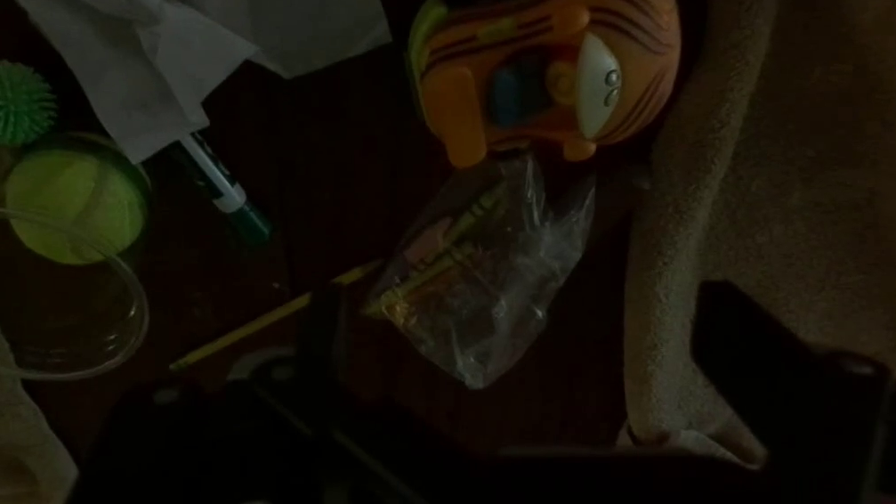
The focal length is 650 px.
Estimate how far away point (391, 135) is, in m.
0.347
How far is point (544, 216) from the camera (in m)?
0.344
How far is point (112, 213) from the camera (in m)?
0.298
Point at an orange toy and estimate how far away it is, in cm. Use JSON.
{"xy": [544, 65], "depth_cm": 27.6}
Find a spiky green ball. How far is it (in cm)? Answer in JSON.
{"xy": [7, 103], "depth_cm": 29.5}
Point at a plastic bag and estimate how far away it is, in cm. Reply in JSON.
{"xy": [478, 270], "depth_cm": 37.7}
